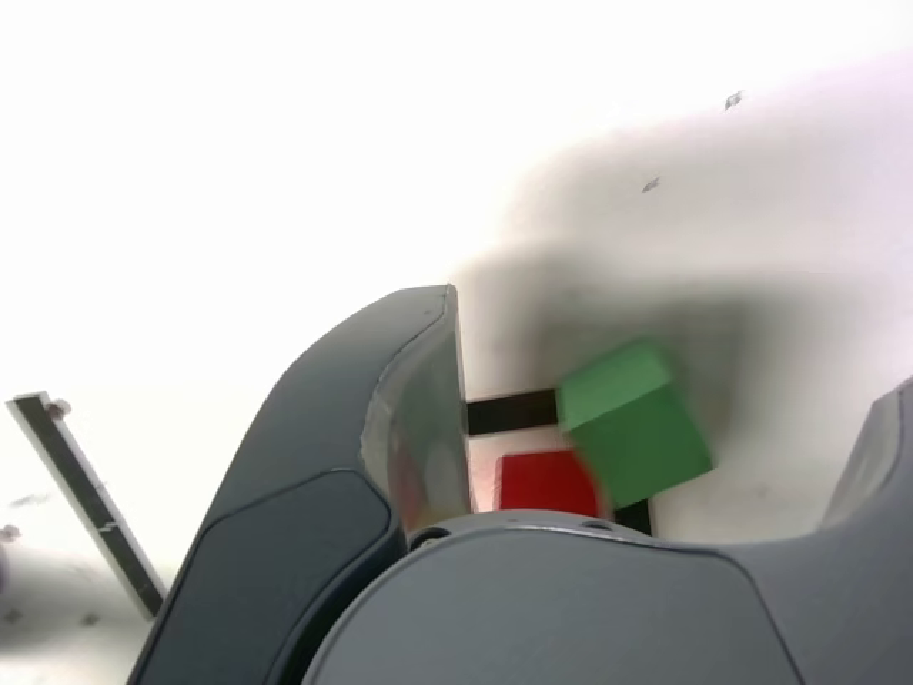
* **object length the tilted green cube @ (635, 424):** 5.4cm
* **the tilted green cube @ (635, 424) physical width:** 3.8cm
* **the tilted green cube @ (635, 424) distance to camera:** 18.9cm
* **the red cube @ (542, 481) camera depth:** 23.1cm
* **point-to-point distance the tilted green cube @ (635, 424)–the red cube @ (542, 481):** 5.7cm
